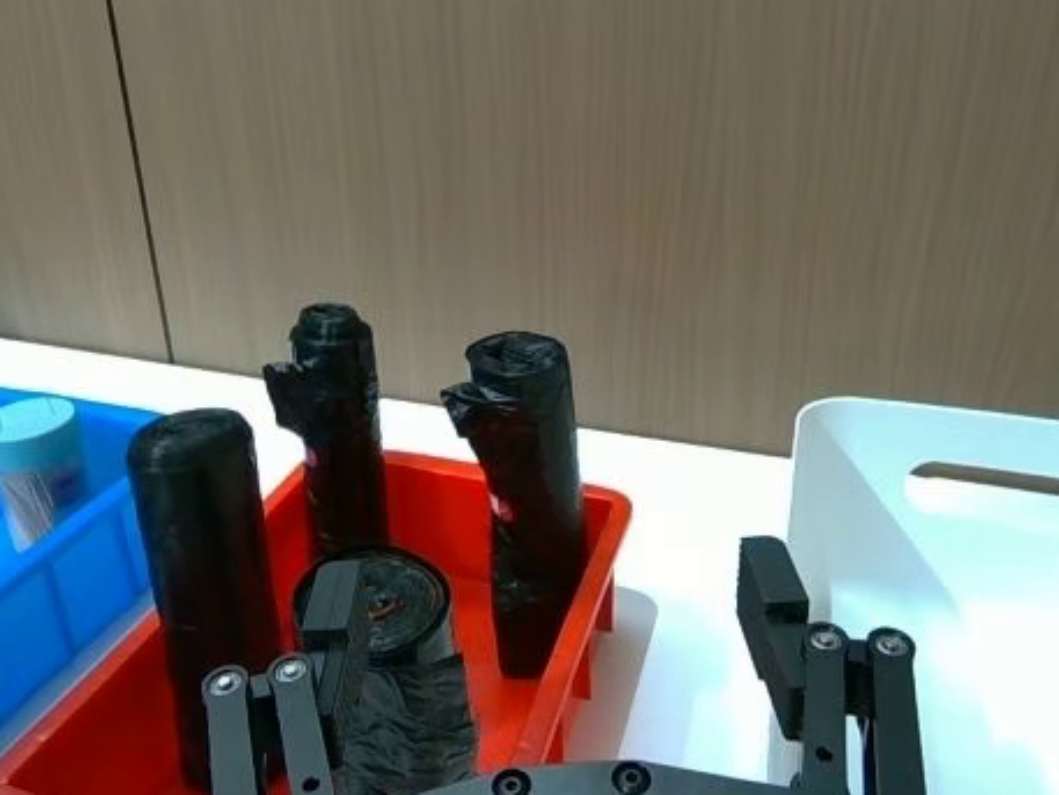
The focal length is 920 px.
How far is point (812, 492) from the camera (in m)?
0.460
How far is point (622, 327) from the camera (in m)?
0.636
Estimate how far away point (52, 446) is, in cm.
50.0
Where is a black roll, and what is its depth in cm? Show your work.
Pixel: (193, 464)
Edge pixels: (155, 605), (272, 588)
Size in the image = sqrt((272 - 155)^2 + (605 - 588)^2) = 118 px
Physical size ≈ 4.3 cm
Depth = focal length * physical size / size in the image = 920 * 4.3 / 118 = 33.5 cm
